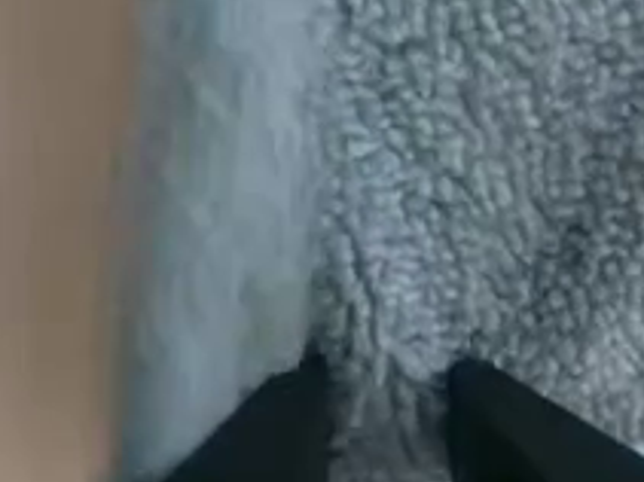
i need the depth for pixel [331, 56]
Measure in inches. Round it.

4

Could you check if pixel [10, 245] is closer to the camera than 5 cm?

No

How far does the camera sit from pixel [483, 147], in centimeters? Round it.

10

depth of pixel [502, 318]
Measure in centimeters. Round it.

10

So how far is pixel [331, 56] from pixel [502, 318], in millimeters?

32

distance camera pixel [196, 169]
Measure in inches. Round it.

4

